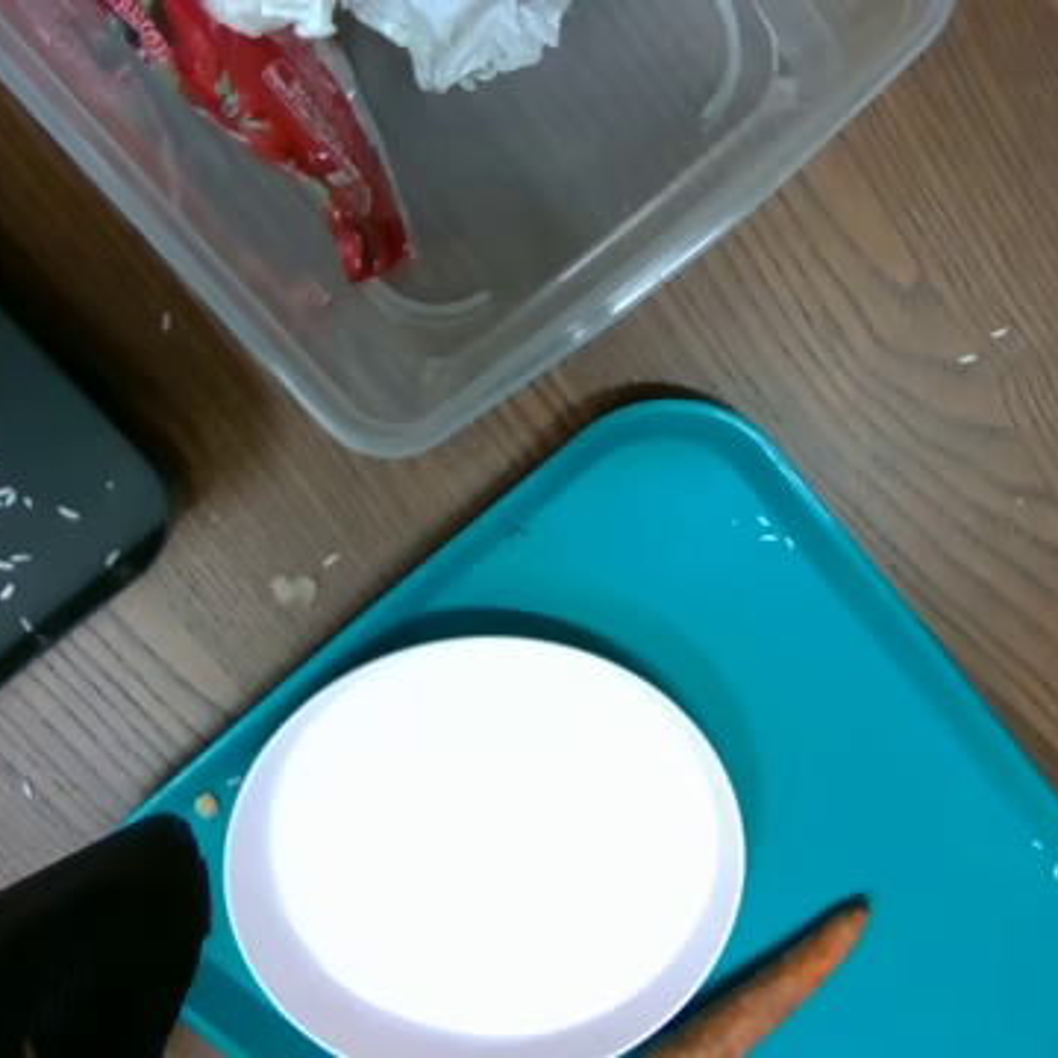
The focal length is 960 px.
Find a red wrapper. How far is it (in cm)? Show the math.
Location: (260, 83)
Edge pixels: (244, 140), (325, 64)
Apparent span = sqrt((325 - 244)^2 + (140 - 64)^2) = 111 px
True span ≈ 3.2 cm
Depth = focal length * true span / apparent span = 960 * 3.2 / 111 = 27.7 cm
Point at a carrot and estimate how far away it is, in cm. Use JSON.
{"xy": [750, 1012], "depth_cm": 37.8}
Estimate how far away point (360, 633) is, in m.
0.332
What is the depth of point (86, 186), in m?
0.297
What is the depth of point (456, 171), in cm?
30.7
